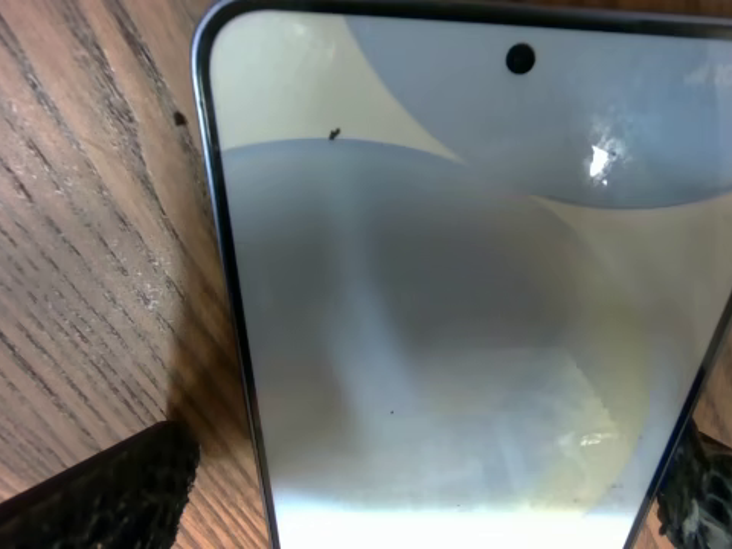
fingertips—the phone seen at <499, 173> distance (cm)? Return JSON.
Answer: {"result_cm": 5.8}
